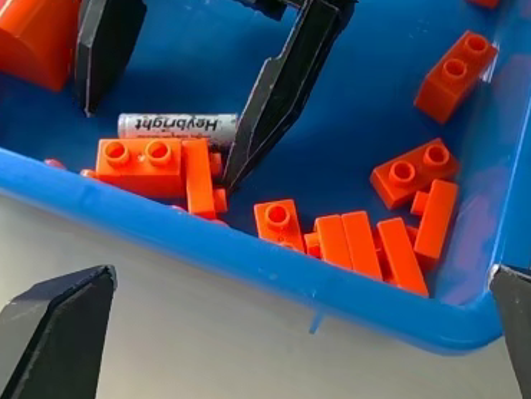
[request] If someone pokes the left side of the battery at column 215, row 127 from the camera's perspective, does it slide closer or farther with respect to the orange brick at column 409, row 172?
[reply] closer
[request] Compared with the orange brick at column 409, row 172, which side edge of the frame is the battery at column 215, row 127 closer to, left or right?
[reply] left
